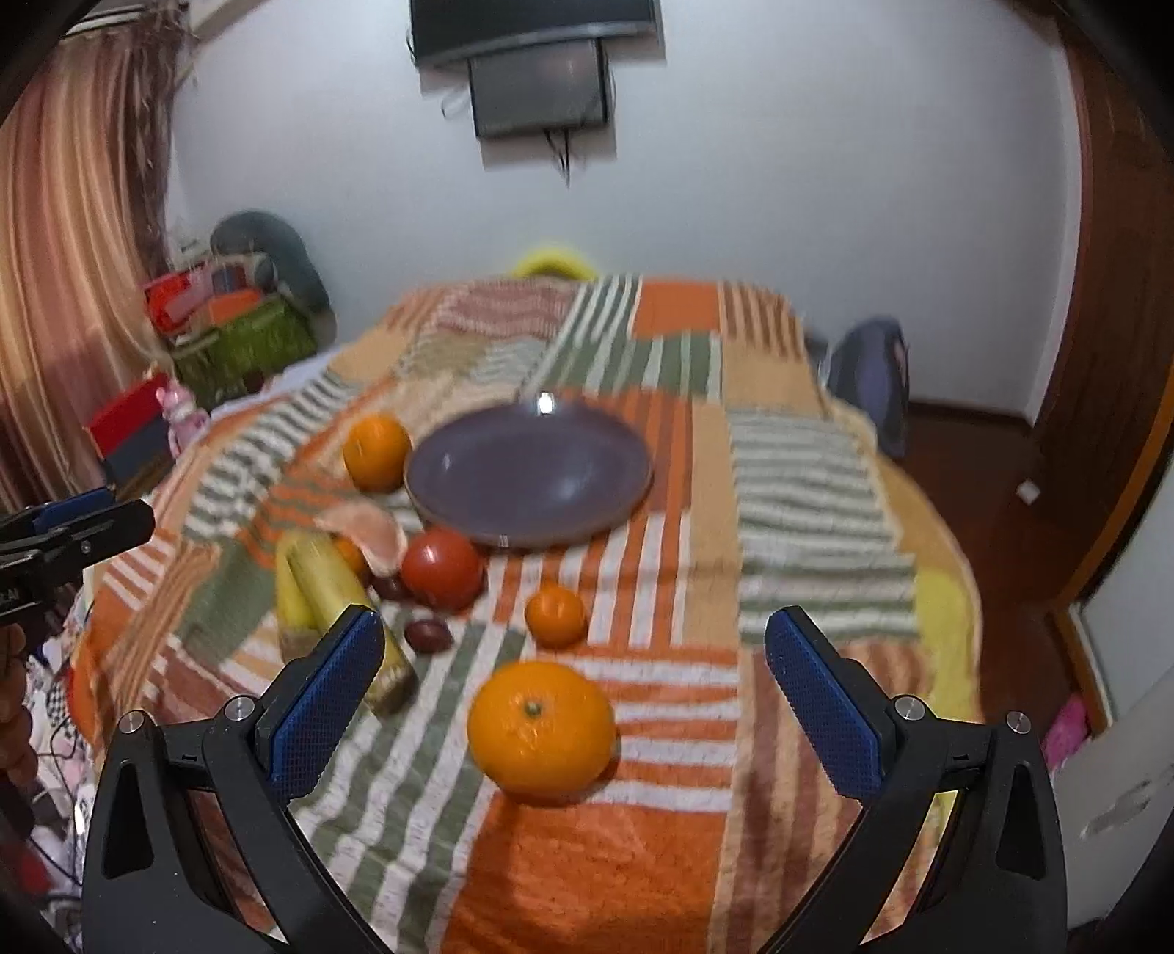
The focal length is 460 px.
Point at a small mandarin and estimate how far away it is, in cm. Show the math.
Location: (556, 617)
Endpoints: (541, 586), (571, 646)
Size in pixels = √((571 − 541)² + (646 − 586)²) = 67 px
Physical size ≈ 3.8 cm
Depth = focal length × physical size / size in pixels = 460 × 3.8 / 67 = 26.1 cm
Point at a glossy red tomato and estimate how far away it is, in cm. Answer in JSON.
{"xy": [442, 569], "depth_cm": 25.2}
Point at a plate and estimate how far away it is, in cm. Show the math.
Location: (530, 476)
Endpoints: (413, 503), (649, 449)
Size in pixels = √((649 − 413)² + (503 − 449)²) = 242 px
Physical size ≈ 18.7 cm
Depth = focal length × physical size / size in pixels = 460 × 18.7 / 242 = 35.5 cm
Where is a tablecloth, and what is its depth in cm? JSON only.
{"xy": [661, 845], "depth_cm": 15.1}
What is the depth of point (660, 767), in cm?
18.3
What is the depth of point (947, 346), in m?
1.198
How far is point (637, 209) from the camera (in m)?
1.168
